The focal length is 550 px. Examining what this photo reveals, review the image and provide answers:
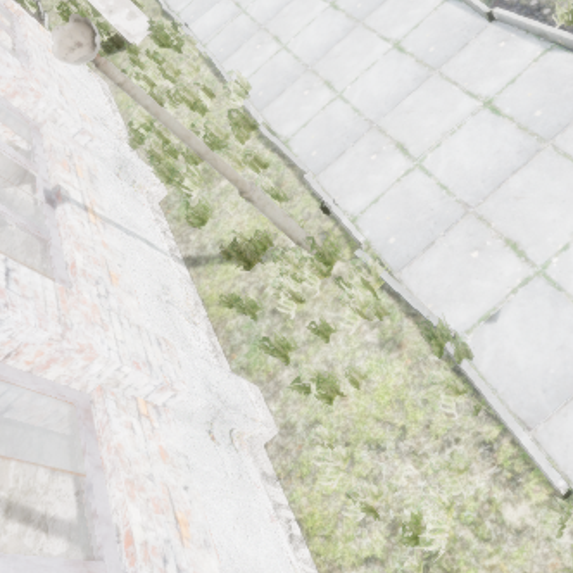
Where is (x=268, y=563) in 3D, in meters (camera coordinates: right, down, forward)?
(-0.10, 1.98, 4.15)

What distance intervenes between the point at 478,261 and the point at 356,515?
2.44 m

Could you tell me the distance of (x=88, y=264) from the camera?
5308 mm

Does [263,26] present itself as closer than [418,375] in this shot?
No

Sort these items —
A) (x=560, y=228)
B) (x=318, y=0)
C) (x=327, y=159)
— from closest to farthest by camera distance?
(x=560, y=228) → (x=327, y=159) → (x=318, y=0)

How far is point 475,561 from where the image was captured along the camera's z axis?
3.91 m

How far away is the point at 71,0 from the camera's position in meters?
15.6

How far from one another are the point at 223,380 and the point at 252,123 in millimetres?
4162

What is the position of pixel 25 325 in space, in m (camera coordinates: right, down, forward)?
(-1.53, 0.22, 3.60)

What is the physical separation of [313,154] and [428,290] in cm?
278

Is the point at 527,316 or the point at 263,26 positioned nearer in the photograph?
the point at 527,316

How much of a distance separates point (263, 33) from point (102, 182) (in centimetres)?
407

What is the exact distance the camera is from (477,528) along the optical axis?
13.1 feet

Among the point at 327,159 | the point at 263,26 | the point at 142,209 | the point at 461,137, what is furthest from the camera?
the point at 263,26

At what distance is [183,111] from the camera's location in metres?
9.52

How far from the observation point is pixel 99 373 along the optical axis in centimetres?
408

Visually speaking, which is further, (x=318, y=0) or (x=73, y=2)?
(x=73, y=2)

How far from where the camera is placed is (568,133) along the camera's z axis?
498cm

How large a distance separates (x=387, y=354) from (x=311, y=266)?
4.20 feet

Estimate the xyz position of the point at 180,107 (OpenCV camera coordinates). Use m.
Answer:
(-1.74, -3.07, 9.64)

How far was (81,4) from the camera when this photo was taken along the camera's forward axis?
1542cm

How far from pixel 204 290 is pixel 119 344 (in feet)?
9.13

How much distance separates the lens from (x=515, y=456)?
13.3 feet
